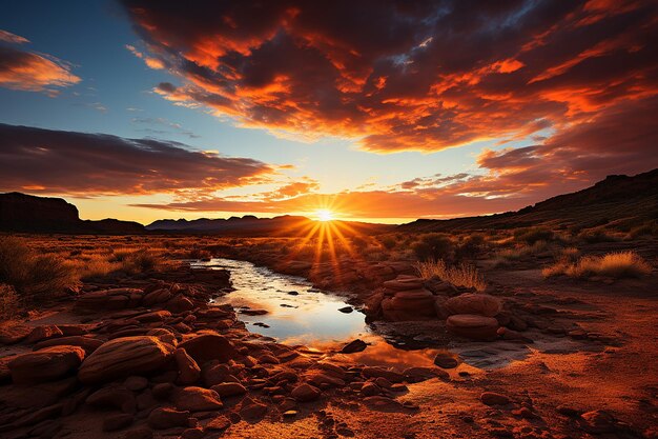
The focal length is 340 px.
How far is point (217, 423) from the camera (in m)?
4.74
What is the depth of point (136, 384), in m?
5.38
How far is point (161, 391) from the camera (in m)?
5.36
